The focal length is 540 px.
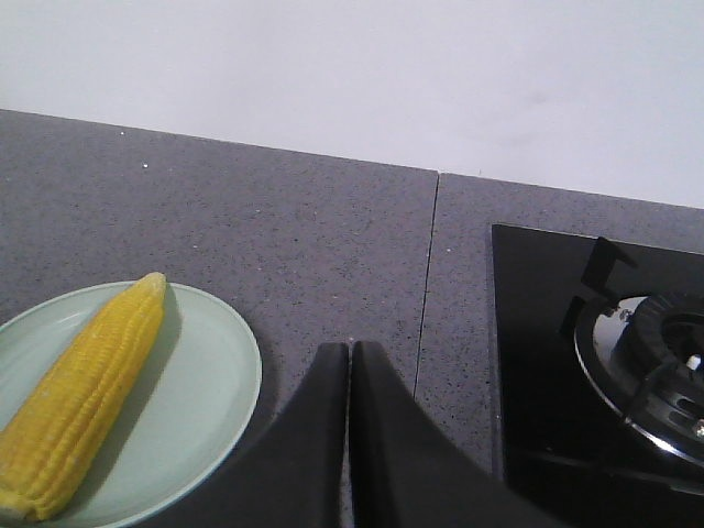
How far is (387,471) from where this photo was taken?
2.79 inches

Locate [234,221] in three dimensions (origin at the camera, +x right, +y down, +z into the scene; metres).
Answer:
(-0.119, -0.026, 0.549)

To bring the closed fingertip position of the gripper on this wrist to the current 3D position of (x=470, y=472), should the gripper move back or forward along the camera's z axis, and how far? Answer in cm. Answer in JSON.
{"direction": "back", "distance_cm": 4.9}

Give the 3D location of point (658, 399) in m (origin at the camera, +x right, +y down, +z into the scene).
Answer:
(0.212, 0.106, 0.383)

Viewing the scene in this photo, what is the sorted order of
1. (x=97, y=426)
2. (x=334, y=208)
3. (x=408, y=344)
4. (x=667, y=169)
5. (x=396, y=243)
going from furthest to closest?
(x=667, y=169) → (x=334, y=208) → (x=396, y=243) → (x=408, y=344) → (x=97, y=426)

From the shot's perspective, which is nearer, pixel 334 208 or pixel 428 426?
pixel 428 426

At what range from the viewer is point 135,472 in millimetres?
317

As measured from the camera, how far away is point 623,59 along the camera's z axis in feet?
1.817

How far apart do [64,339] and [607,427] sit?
385 mm

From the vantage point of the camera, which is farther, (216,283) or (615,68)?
(615,68)

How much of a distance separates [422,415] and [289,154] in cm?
60.5

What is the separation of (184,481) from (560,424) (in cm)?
24.5

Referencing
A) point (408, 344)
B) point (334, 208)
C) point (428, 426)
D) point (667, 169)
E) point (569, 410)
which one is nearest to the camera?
point (428, 426)

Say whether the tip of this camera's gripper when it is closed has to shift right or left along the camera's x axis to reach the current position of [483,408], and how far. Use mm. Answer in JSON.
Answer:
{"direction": "right", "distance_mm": 89}

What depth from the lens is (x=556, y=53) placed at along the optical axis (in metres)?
0.562

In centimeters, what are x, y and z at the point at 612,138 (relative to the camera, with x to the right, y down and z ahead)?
(28.5, -12.1, 60.6)

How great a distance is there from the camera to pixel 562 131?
61.1 centimetres

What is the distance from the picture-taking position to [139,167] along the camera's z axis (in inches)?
24.70

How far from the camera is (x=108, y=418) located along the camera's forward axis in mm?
324

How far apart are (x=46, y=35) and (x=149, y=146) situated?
0.174 m

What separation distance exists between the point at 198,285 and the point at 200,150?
255 mm

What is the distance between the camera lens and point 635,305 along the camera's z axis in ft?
1.537

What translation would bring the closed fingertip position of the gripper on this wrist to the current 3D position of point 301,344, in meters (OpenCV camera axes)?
(-0.039, 0.045, 0.298)

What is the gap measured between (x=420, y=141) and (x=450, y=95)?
0.066 meters

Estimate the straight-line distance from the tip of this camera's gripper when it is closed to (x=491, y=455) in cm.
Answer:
26.1

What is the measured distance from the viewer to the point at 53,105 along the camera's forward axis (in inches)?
28.01

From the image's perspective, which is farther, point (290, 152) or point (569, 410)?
point (290, 152)
